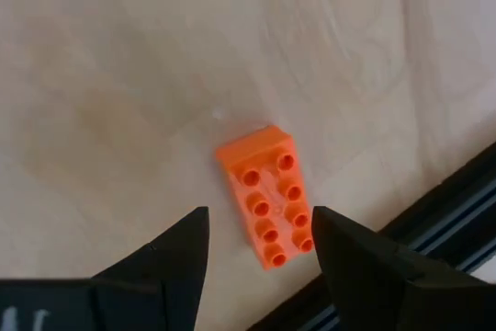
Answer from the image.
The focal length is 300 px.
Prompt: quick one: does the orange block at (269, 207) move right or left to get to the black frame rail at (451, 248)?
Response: right

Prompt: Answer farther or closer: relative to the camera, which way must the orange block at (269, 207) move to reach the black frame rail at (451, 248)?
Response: farther

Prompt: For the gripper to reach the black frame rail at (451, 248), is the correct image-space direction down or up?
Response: down

